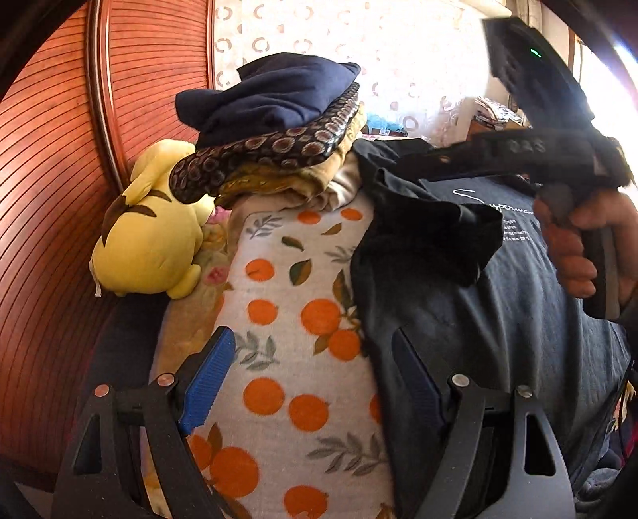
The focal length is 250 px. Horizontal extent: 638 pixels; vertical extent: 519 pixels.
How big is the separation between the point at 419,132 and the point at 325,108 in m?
1.981

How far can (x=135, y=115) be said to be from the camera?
1.353 ft

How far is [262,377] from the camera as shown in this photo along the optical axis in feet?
0.380

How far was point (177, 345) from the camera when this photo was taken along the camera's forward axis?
35.9 centimetres

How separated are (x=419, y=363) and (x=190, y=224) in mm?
454

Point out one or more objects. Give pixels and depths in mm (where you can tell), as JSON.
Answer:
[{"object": "dark T-shirt", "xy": [497, 303], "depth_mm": 146}, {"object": "plush toy", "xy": [151, 244], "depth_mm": 329}, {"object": "curtain", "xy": [382, 44]}, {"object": "printed blanket", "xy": [279, 312], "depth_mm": 144}]

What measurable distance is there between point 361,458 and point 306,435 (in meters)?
0.029

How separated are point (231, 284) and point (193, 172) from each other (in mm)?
128

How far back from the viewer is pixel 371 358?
0.409 ft

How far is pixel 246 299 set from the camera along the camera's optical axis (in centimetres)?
14.7

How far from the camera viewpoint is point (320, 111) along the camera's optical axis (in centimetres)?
19.8

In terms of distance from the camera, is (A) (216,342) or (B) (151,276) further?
(B) (151,276)

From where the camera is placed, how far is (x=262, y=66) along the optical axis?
224 millimetres

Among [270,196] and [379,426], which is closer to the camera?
[379,426]

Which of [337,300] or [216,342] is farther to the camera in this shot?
[337,300]

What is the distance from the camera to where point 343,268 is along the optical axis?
172 mm

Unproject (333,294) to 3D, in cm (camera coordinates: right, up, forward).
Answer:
(1.3, -1.6, 15.6)

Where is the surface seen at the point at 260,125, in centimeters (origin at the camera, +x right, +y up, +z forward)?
(-4.4, 12.0, 17.8)
